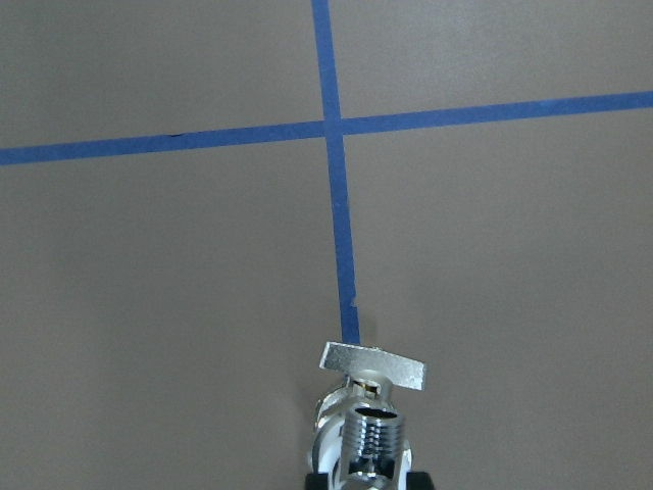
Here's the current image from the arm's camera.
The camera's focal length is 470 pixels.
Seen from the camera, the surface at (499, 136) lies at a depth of 27.4 cm.
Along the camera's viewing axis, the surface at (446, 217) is 27.1 cm out.
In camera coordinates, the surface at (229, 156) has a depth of 27.7 cm.
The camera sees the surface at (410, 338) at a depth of 26.5 cm.
